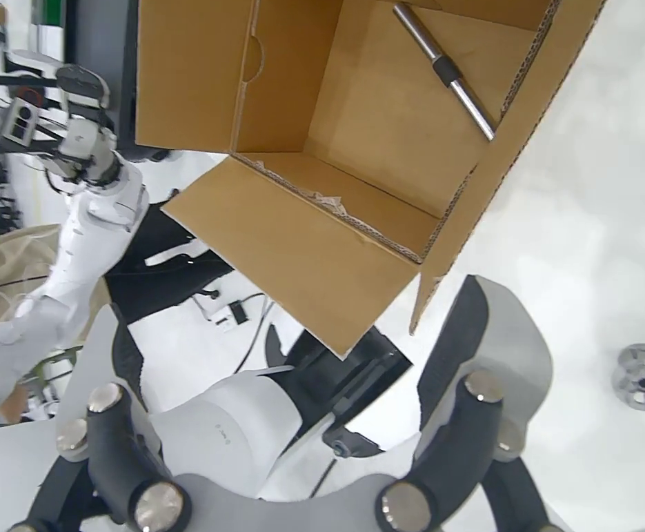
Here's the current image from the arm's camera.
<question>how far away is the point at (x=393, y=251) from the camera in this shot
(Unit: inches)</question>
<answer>13.6 in</answer>
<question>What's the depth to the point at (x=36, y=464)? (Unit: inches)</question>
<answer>11.9 in</answer>
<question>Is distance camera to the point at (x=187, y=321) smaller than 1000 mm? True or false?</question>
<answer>false</answer>
